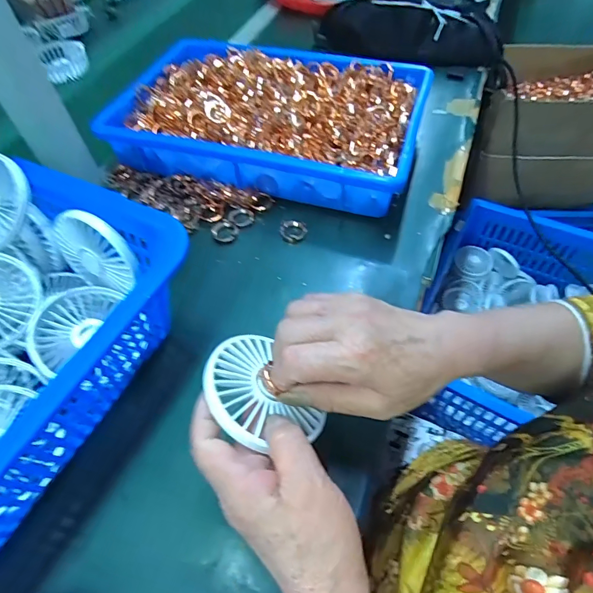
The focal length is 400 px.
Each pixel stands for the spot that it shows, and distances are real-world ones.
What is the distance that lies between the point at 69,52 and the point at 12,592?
73.3 centimetres

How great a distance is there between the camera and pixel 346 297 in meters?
0.265

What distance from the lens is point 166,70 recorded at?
1.761 ft

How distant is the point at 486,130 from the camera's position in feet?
3.046

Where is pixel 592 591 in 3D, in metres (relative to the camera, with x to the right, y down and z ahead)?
(0.123, 0.123, 0.167)

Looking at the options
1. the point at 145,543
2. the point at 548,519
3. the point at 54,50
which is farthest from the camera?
the point at 54,50

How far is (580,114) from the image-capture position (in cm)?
84.5

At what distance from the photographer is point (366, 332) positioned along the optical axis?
23.9 centimetres

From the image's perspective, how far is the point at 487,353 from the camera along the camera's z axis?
269 millimetres

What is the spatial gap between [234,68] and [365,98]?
0.572 feet

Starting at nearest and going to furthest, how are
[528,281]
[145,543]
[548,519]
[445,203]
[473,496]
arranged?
[548,519] → [473,496] → [145,543] → [445,203] → [528,281]

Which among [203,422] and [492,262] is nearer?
[203,422]

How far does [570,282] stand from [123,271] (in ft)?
3.232

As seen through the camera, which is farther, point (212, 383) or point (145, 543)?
point (145, 543)

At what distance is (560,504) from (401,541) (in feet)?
0.466

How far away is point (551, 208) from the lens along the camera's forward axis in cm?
102.8

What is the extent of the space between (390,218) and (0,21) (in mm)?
408

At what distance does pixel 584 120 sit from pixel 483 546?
0.964m

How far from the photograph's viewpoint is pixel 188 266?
1.398ft

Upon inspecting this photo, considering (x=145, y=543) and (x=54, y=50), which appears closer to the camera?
(x=145, y=543)

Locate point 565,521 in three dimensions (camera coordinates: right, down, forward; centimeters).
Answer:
(13.6, 11.4, 20.4)

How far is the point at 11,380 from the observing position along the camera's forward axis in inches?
12.79

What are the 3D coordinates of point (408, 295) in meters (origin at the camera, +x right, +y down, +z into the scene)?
(0.112, -0.001, 0.401)
